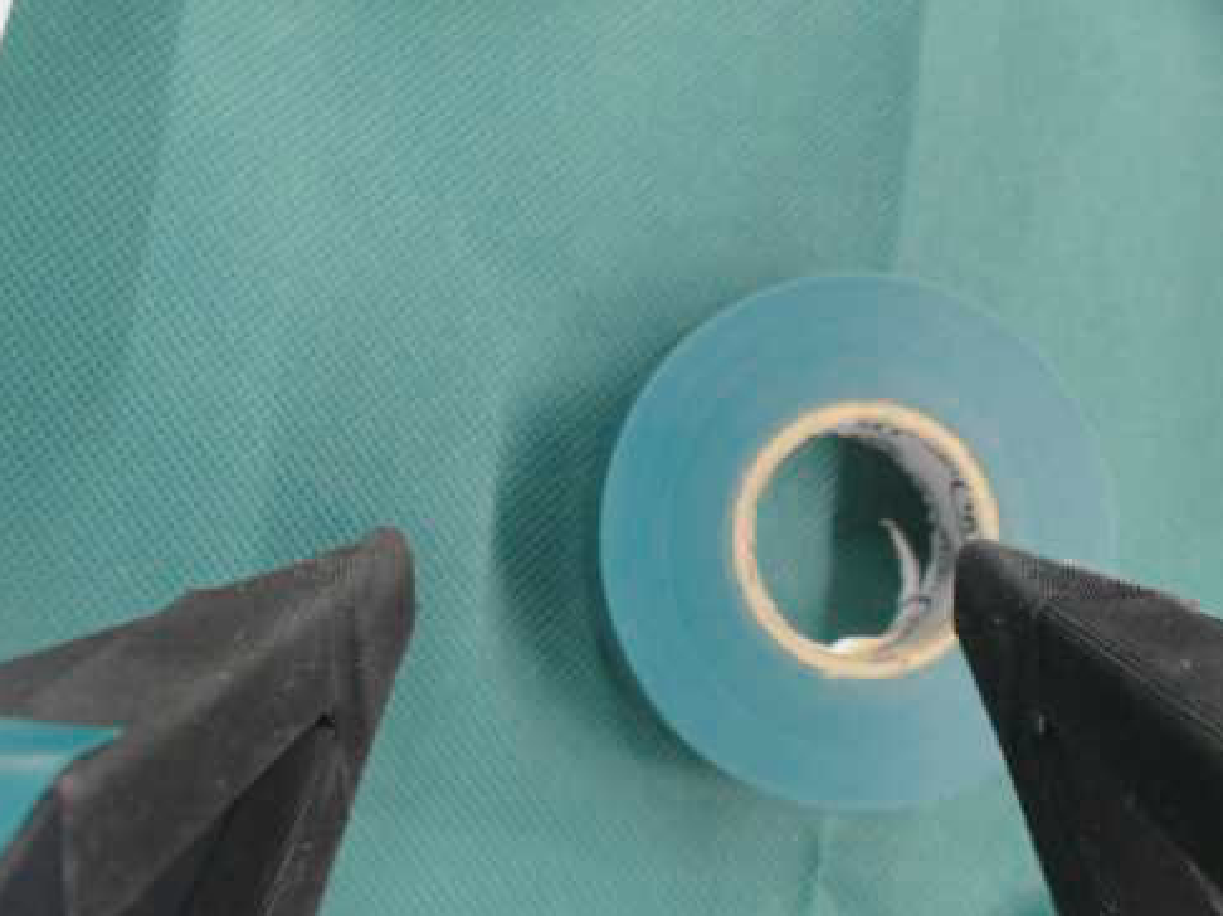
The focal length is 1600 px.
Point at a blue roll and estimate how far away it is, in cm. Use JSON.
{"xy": [869, 720], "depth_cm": 21.0}
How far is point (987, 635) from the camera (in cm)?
16.2
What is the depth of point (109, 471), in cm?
21.0
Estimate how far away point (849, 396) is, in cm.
21.2
